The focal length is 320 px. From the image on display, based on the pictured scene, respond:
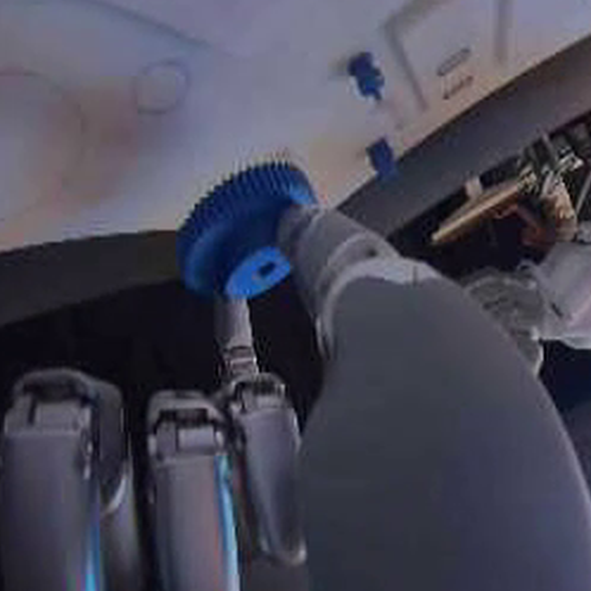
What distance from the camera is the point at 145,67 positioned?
103 millimetres

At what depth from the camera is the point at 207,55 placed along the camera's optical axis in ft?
0.375

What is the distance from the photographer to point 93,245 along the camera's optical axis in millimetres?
190

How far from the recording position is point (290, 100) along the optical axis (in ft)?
0.546

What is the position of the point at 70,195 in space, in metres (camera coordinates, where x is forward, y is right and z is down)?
(0.129, -0.104, -0.040)

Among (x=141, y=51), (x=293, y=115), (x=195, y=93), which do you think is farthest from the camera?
(x=293, y=115)

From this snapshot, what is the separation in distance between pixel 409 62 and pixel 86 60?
0.168 meters

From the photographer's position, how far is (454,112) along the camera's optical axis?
26.8cm

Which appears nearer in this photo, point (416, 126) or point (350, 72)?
point (350, 72)

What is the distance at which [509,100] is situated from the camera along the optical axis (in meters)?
0.286

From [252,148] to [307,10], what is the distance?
0.080m

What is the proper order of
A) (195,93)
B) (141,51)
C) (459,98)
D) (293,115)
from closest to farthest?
(141,51) < (195,93) < (293,115) < (459,98)

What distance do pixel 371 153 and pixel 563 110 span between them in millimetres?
402

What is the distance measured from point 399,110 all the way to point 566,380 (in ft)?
9.904

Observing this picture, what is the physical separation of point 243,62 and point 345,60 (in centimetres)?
5.9

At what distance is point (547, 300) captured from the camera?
0.254 metres

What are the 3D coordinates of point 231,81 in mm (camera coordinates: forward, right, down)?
(133, -29, -77)

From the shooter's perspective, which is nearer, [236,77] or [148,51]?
[148,51]

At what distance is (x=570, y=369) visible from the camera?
2.098 m

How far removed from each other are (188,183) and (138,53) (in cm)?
8.7

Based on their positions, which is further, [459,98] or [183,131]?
[459,98]

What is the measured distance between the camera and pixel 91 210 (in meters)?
0.147

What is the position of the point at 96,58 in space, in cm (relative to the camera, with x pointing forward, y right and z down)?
(8.7, -6.6, -6.5)
